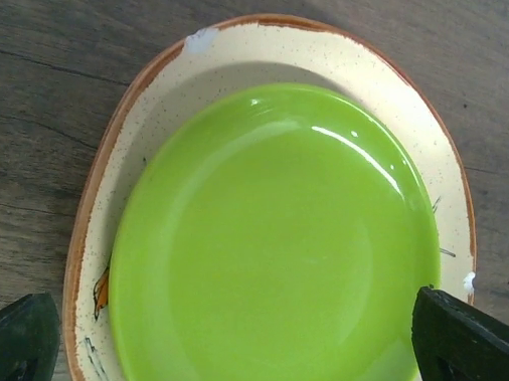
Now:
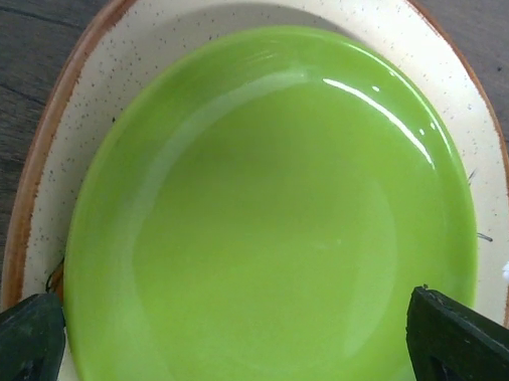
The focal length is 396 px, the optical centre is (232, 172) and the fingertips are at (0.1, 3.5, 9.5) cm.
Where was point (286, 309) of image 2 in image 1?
[280, 313]
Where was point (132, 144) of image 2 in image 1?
[161, 179]
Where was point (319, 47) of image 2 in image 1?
[307, 100]
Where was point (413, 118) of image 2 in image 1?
[386, 156]
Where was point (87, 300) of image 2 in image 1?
[123, 302]
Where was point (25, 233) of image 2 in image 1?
[81, 250]
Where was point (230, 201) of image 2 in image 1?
[235, 223]
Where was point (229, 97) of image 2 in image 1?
[237, 141]
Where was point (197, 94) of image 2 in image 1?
[211, 139]
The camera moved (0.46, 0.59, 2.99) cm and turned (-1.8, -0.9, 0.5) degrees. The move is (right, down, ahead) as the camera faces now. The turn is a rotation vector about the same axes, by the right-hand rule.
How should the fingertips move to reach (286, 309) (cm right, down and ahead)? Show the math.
Match in image 1: (280, 313)
Lens distortion: small
Without the rotation = (280, 313) rotated by (1.8, 0.9, -0.5) degrees = (287, 299)
Shift in y = 299 − 309 = -10 px
Pixels from centre = 299 − 172 = 127 px
Depth = (focal length × move down − pixels from centre × move ahead) ÷ shift = (396 × 0.59 − 127 × 2.99) ÷ (-10) = (233.64 − 379.73) ÷ (-10) = -146.09 ÷ (-10) = 14.6 cm
Right of the camera = (x − centre x) × depth ÷ focal length = (286 − 232) × 14.6 ÷ 396 = 2.0 cm
Down from the camera = (y − centre y) × depth ÷ focal length = (309 − 172) × 14.6 ÷ 396 = 5.1 cm
From the fingertips = (right, down, depth) − fingertips = (2.0, 5.1, 14.6) − (0.1, 3.5, 9.5) = (1.9, 1.6, 5.1) cm
Between the fingers? no
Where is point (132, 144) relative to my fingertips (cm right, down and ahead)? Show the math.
Match in image 1: (161, 179)
Lens distortion: small
Without the rotation = (161, 179) rotated by (1.8, 0.9, -0.5) degrees = (167, 167)
Shift in x = 167 − 132 = 35 px
Pixels from centre = 167 − 232 = -65 px
Depth = (focal length × move right − pixels from centre × move ahead) ÷ shift = (396 × 0.46 − (-65) × 2.99) ÷ 35 = (182.16 − (-194.35)) ÷ 35 = 376.51 ÷ 35 = 10.8 cm
Right of the camera = (x − centre x) × depth ÷ focal length = (132 − 232) × 10.8 ÷ 396 = -2.7 cm
Down from the camera = (y − centre y) × depth ÷ focal length = (144 − 172) × 10.8 ÷ 396 = -0.8 cm
From the fingertips = (right, down, depth) − fingertips = (-2.7, -0.8, 10.8) − (0.1, 3.5, 9.5) = (-2.8, -4.3, 1.3) cm
Between the fingers? no
